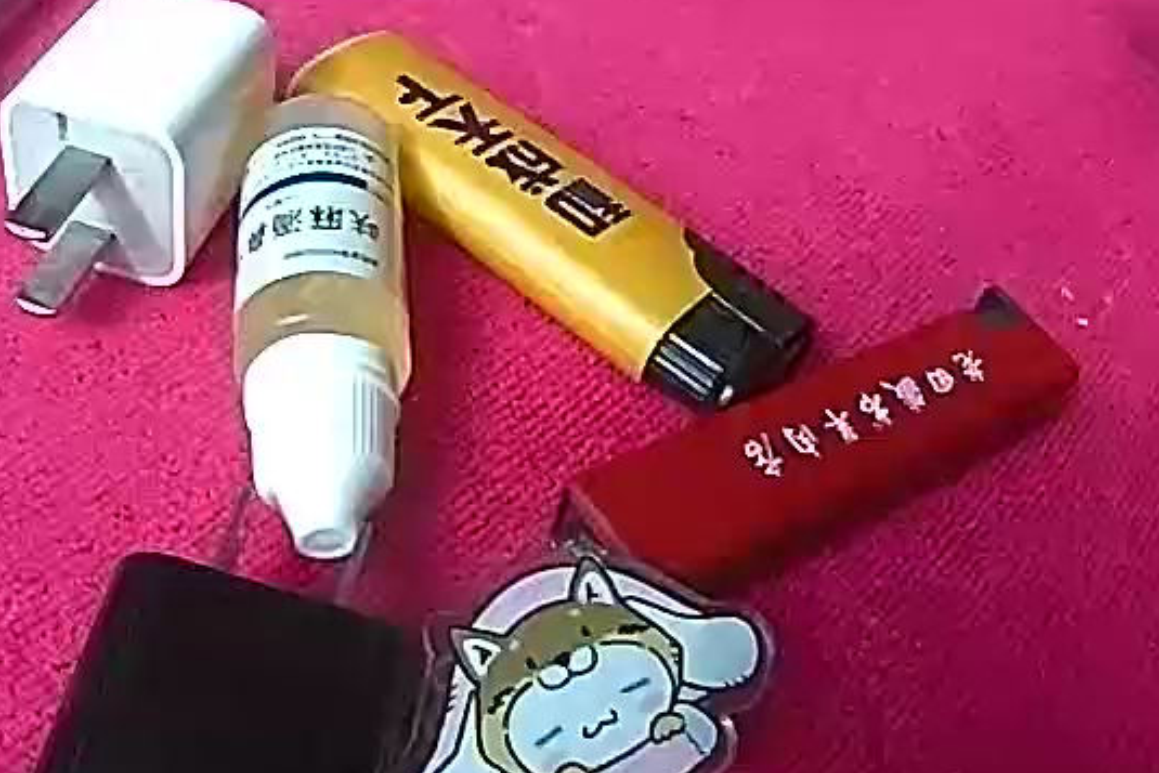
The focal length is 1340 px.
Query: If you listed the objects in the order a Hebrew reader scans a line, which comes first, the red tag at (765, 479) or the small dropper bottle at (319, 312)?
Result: The red tag.
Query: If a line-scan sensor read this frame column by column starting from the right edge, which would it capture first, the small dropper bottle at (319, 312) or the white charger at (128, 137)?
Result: The small dropper bottle.
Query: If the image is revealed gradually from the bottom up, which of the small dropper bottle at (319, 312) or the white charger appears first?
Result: The small dropper bottle.
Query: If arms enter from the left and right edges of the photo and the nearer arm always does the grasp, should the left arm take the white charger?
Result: Yes.
